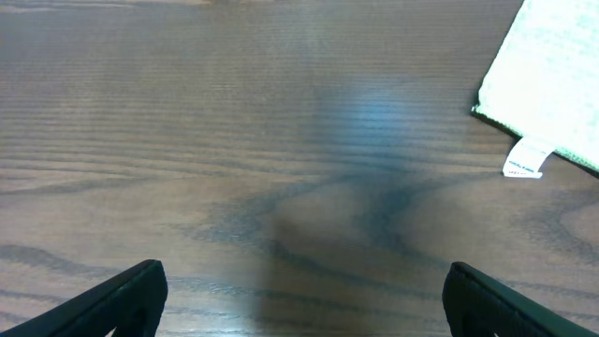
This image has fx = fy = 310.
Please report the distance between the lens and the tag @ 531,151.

It's 8.4 in away.

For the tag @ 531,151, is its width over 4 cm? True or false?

False

